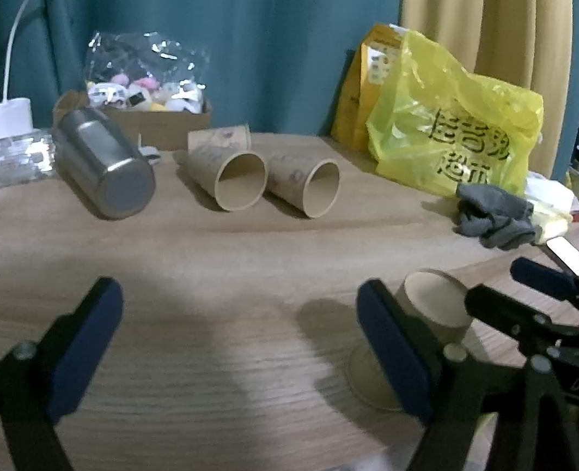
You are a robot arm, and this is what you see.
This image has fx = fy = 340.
[INFO] cup (x, y): 435,306
[INFO] nearer of the surface at 99,395 and the surface at 508,122: The surface at 99,395.
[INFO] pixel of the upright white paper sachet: Not visible.
